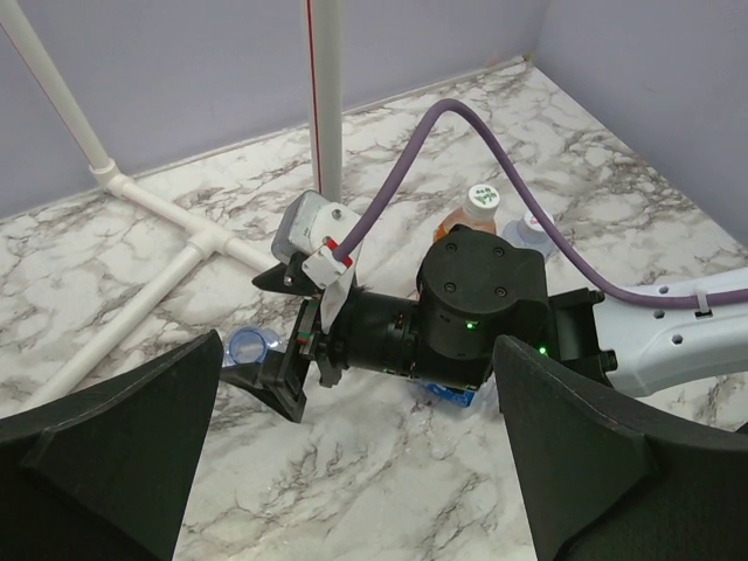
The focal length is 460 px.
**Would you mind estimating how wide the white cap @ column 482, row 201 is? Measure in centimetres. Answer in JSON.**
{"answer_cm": 2.8}

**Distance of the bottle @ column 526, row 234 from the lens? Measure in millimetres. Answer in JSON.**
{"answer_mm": 463}

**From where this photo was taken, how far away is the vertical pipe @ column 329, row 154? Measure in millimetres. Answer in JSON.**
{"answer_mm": 362}

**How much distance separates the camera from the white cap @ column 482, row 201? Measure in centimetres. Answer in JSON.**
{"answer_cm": 40.8}

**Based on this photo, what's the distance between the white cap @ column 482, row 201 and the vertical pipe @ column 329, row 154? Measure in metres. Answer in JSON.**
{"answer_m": 0.142}

